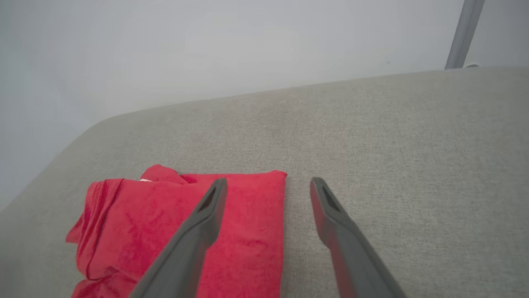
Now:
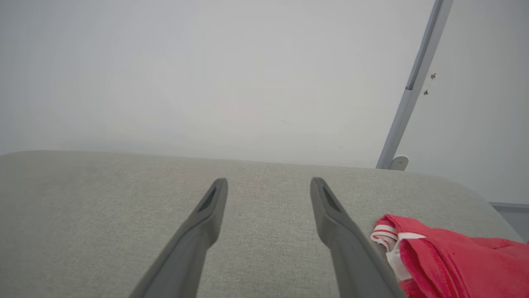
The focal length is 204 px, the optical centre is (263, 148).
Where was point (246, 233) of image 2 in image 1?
[314, 126]
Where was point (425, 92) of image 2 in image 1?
out of view
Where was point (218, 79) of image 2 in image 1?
[264, 10]
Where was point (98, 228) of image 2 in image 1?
[192, 140]
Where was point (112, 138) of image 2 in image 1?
[179, 93]
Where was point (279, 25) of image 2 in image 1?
out of view
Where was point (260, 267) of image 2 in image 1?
[331, 144]
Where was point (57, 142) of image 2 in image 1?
[137, 105]
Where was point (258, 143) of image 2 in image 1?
[309, 73]
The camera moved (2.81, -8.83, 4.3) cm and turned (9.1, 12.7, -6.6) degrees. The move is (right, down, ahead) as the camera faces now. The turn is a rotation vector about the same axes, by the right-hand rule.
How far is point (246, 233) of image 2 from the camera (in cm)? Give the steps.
Match in image 1: (314, 126)
Lens distortion: small
Without the rotation = (314, 126) rotated by (-9.1, -12.7, 6.6) degrees = (268, 162)
Parallax in y = 162 − 233 = -71 px
Pixels from centre = 162 − 148 = 14 px
Depth = (focal length × move down − pixels from centre × move ahead) / parallax = (204 × (-8.83) − 14 × 4.3) / (-71) = (-1801.32 − 60.2) / (-71) = -1861.52 / (-71) = 26.2 cm
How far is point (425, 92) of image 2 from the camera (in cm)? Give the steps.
Match in image 1: out of view, so can't triangulate
Estimated depth ≈ 43.5 cm
